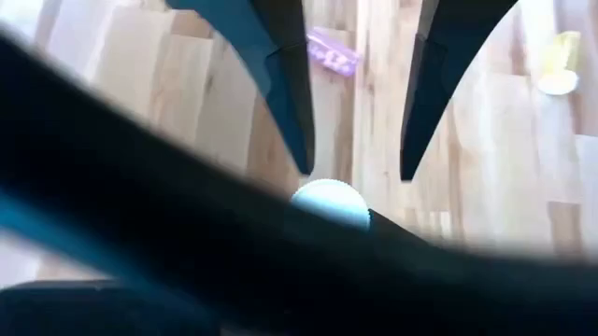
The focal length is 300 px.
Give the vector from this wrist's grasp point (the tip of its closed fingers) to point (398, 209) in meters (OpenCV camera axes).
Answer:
(0.072, 0.014, 0.146)

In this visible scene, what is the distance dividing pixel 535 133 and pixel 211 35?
1.050 feet

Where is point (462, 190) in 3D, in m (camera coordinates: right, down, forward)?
(0.142, 0.018, 0.266)

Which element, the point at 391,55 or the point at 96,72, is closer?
the point at 96,72

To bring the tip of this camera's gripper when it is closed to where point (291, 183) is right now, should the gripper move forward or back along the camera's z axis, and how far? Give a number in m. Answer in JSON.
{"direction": "forward", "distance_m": 0.140}

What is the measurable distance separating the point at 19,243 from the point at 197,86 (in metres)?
0.173

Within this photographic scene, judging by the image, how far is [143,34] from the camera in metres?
0.264

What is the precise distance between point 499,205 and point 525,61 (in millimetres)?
159

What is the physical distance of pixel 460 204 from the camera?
0.263 m

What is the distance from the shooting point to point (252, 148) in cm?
25.2

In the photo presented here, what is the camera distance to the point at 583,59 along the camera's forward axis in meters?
0.318

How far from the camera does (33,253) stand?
21.3cm

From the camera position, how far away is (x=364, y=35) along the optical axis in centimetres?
29.2

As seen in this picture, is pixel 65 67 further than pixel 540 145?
No

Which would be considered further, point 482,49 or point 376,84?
point 482,49

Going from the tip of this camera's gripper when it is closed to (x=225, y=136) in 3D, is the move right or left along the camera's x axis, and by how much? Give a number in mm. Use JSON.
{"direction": "left", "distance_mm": 73}

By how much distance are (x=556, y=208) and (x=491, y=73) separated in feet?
0.464

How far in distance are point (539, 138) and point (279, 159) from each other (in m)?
0.251

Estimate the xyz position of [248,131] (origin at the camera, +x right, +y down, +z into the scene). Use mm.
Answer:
(-45, -33, 255)

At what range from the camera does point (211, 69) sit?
26.4cm

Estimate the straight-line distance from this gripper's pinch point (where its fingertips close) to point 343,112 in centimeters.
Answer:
17.7

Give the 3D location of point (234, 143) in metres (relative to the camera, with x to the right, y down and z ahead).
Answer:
(-0.055, -0.023, 0.251)

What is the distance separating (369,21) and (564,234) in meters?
0.267

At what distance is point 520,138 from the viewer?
0.286 meters

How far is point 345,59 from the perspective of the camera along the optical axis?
0.278m
